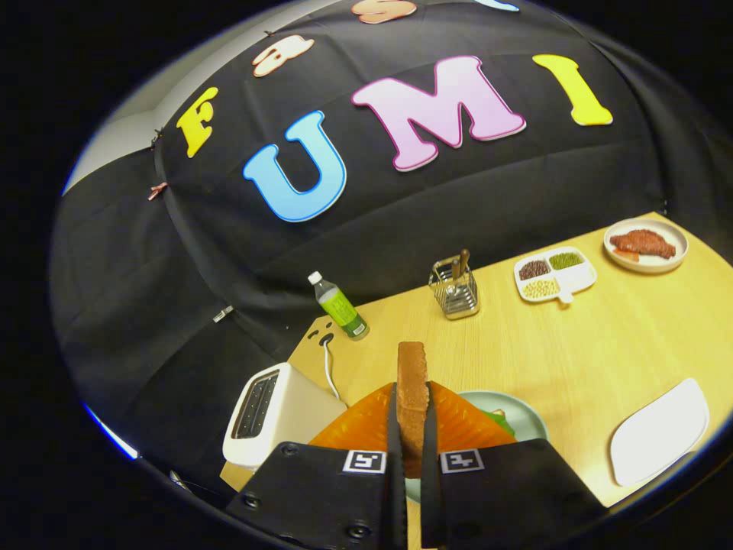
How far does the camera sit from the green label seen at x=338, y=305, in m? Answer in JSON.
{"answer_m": 0.588}
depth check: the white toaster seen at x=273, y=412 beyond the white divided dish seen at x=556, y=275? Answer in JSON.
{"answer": false}
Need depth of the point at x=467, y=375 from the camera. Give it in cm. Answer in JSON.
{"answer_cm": 32.8}
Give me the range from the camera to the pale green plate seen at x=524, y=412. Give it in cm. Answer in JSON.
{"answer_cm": 20.5}
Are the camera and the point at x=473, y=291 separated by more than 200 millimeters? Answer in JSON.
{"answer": true}
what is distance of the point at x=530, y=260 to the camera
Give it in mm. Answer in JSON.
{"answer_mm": 460}
